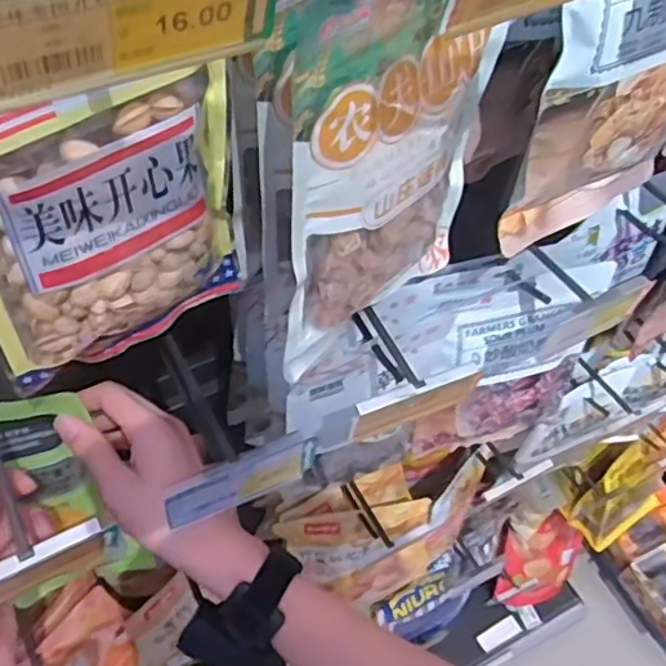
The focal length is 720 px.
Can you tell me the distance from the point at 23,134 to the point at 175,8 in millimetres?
115

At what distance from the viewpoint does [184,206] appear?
345 millimetres

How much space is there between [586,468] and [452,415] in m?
0.643

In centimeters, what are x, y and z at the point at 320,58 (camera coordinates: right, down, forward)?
(-0.5, -10.5, 27.4)

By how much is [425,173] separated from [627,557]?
1.442 meters

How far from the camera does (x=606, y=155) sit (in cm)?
44.2

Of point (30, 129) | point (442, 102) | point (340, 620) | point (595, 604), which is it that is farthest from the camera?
point (595, 604)

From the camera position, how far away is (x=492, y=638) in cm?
151.5

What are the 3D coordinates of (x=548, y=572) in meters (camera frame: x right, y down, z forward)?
(0.440, 0.490, 1.496)

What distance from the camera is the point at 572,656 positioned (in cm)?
182.1

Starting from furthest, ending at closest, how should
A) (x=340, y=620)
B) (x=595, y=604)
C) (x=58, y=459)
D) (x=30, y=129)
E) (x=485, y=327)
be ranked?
(x=595, y=604) > (x=485, y=327) > (x=58, y=459) > (x=340, y=620) > (x=30, y=129)

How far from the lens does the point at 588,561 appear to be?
174.2 centimetres

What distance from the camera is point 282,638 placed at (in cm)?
44.1

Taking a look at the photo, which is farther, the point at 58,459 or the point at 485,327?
the point at 485,327

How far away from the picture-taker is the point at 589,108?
40.1cm

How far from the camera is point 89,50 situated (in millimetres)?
184

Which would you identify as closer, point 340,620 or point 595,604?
point 340,620

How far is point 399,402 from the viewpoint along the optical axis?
0.433 meters

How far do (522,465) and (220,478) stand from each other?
57.6 cm

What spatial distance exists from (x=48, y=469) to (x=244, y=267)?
0.205 metres

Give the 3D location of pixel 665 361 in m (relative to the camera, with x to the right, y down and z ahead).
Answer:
(0.395, 0.033, 0.867)

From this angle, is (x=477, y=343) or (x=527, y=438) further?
(x=527, y=438)

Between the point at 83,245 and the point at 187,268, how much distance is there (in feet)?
0.256
